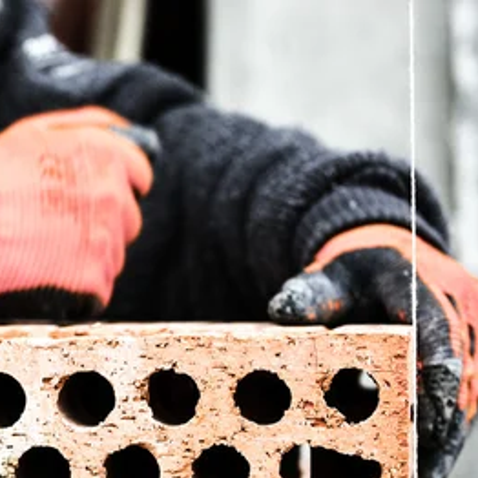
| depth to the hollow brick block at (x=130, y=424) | 79 centimeters. |
